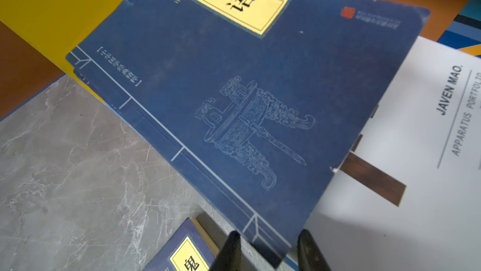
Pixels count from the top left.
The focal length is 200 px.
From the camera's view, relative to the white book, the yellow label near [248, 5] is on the left.
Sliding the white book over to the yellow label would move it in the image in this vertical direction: up.
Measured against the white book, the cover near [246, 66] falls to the left in the image.
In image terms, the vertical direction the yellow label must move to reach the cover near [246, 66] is down.
